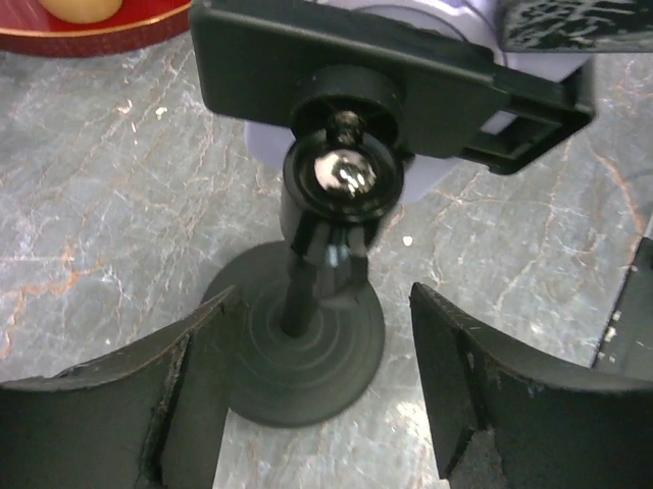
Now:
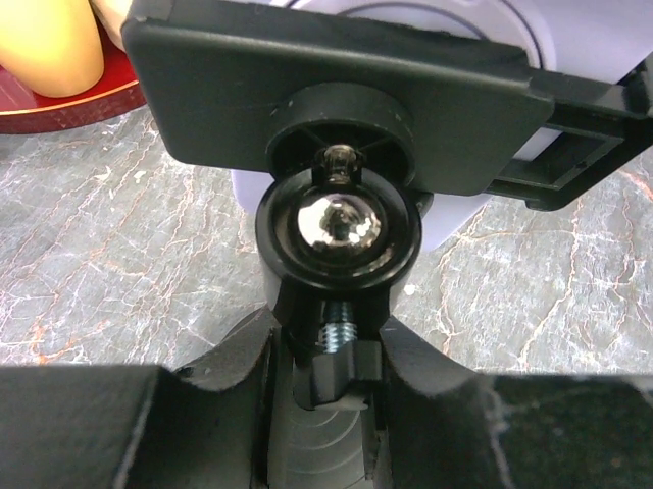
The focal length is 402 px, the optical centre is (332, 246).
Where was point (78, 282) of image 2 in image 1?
[104, 208]
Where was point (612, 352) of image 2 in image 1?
[570, 307]
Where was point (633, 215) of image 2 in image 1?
[601, 194]
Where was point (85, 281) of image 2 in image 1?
[111, 207]
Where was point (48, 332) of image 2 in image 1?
[78, 251]
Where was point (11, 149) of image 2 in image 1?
[29, 71]
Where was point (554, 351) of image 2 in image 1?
[523, 303]
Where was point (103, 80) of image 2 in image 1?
[122, 11]
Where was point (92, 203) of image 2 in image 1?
[115, 134]
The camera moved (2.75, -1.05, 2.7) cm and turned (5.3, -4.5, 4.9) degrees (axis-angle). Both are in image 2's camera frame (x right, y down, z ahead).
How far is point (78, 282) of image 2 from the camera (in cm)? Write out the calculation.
In image 1: (104, 208)
Lens distortion: small
Corrected for the turn = (104, 208) rotated by (-5.3, 4.5, -4.9) degrees = (144, 263)
Shift in x = 144 - 78 = 66 px
Pixels from centre = 144 - 332 = -188 px
Depth = (focal length · move right - pixels from centre · move ahead) / shift = (402 · 2.75 - (-188) · 2.7) / 66 = (1105.5 - (-507.6)) / 66 = 1613.1 / 66 = 24.4 cm
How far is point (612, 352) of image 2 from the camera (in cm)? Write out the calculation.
In image 1: (570, 307)
Lens distortion: small
Corrected for the turn = (570, 307) rotated by (-5.3, 4.5, -4.9) degrees = (626, 326)
Shift in y = 326 - 352 = -26 px
Pixels from centre = 326 - 246 = 80 px
Depth = (focal length · move down - pixels from centre · move ahead) / shift = (402 · (-1.05) - 80 · 2.7) / (-26) = (-422.1 - 216) / (-26) = -638.1 / (-26) = 24.5 cm
